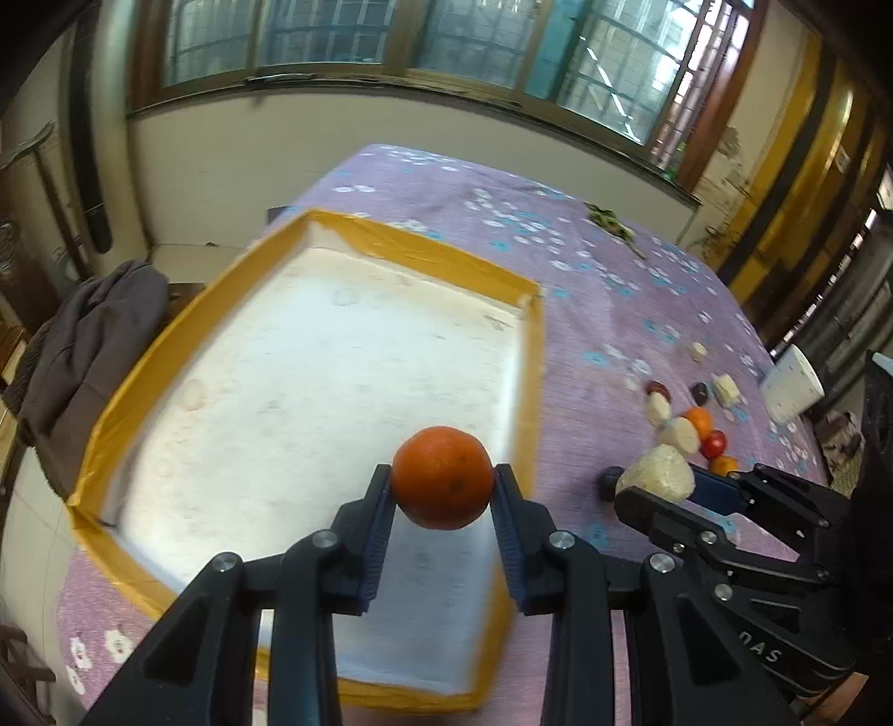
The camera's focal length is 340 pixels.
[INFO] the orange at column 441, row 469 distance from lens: 102 millimeters.
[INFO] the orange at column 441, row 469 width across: 34 millimeters.
